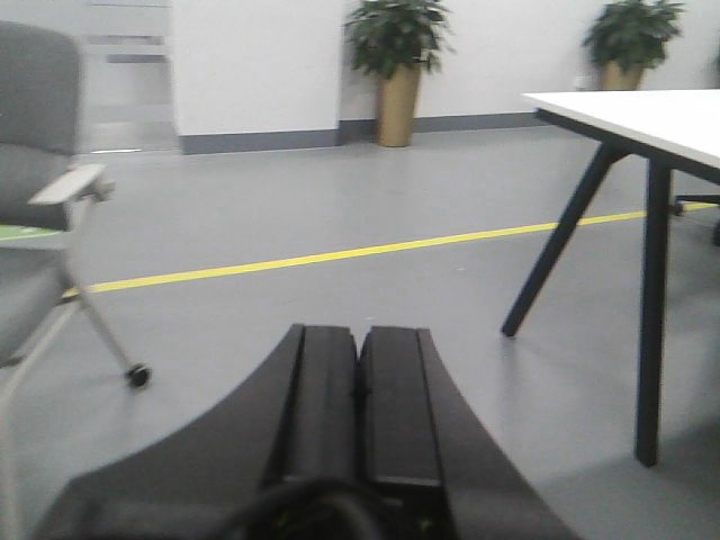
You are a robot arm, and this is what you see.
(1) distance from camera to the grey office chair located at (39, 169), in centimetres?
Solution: Close to 113.2 centimetres.
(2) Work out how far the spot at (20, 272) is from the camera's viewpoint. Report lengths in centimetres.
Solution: Roughly 111.3 centimetres.
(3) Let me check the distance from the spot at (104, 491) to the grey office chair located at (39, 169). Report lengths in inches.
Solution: Close to 48.6 inches.
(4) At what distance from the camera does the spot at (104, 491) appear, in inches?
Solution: The camera is 2.6 inches from the spot at (104, 491).
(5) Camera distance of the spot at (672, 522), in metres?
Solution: 1.180 metres from the camera.
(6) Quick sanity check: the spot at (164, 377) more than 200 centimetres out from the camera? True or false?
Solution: false
